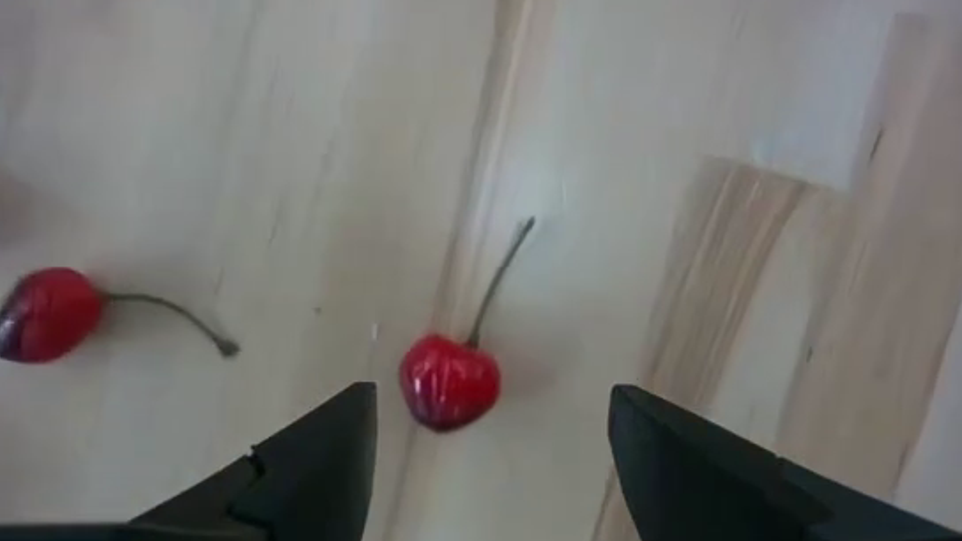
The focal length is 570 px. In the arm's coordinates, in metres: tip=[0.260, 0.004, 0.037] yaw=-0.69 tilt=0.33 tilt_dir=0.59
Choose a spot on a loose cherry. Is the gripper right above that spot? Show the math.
Loose cherry: at (451, 380)
Where the gripper would land: (475, 385)
Offset right in the image: about -0.005 m
Offset up in the image: about 0.001 m
Image right, in the arm's axes = (cos(yaw), sin(yaw)) = (cos(-0.69), sin(-0.69)) = (0.771, -0.637)
Image up, in the arm's axes = (-sin(yaw), cos(yaw)) = (0.637, 0.771)
Move = offset right * image right + offset up * image up = -0.005 * (0.771, -0.637) + 0.001 * (0.637, 0.771) = (-0.003, 0.004) m
New position = tip + move = (0.260, 0.004) + (-0.003, 0.004) = (0.257, 0.008) m
Distance to move = sqrt((-0.003)^2 + 0.004^2) = 0.005 m
Lined up (within 0.02 m)? 0.005 < 0.02, so yes
